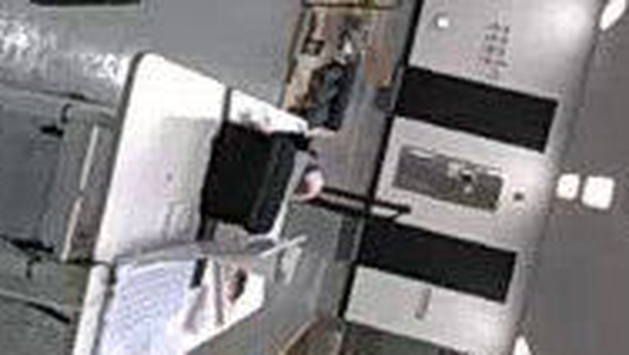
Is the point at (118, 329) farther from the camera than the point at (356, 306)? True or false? False
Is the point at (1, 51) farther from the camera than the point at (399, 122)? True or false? False
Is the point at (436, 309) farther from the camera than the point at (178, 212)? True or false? True
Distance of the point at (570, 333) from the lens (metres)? ~6.40 m
